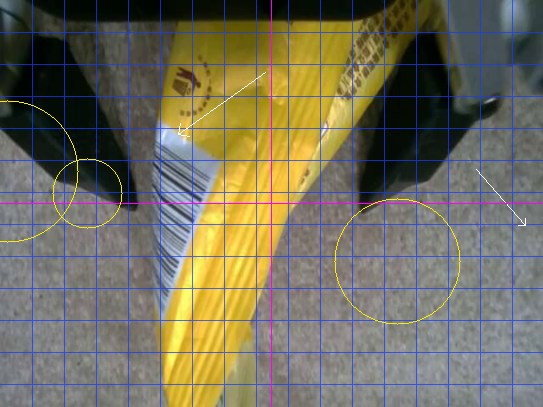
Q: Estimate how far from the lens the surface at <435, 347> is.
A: Approx. 139 mm.
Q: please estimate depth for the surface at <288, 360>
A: Approx. 140 mm.
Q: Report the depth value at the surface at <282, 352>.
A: Approx. 139 mm.
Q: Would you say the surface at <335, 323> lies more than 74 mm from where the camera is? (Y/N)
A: Y.
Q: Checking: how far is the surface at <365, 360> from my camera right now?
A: Approx. 141 mm.
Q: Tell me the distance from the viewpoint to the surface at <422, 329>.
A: Approx. 136 mm.
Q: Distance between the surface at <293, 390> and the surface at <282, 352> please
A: Approx. 19 mm.
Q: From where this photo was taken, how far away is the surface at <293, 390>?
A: Approx. 145 mm.
